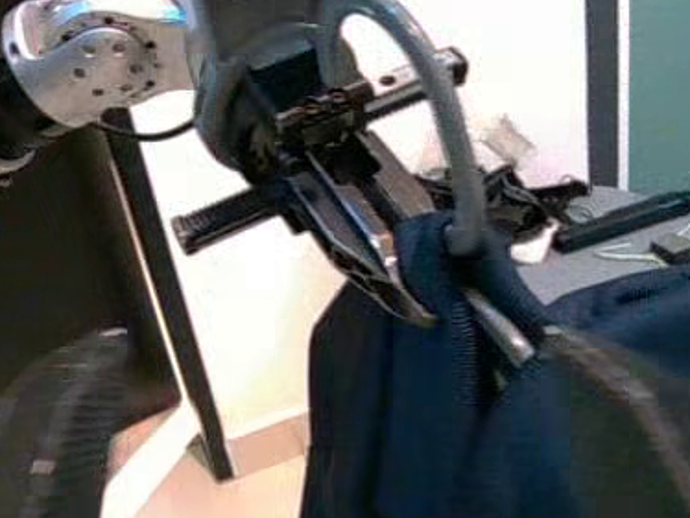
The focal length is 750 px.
Find the depth of point <620, 216>. Tell me briefly.
The depth is 44.1 inches.
Is it point <264, 441> or point <98, 410> that's farther from the camera? Tell me briefly.
The farther one is point <264, 441>.
Find the depth of point <594, 115>. Tell me briefly.
The camera is 49.4 inches from point <594, 115>.
Taking point <580, 384> as the reference, how far behind it is point <240, 129> in depth? Tell me briefly.
7.2 inches.
Distance between point <264, 441> and point <587, 364> please
Tell me briefly.
approx 48.4 inches
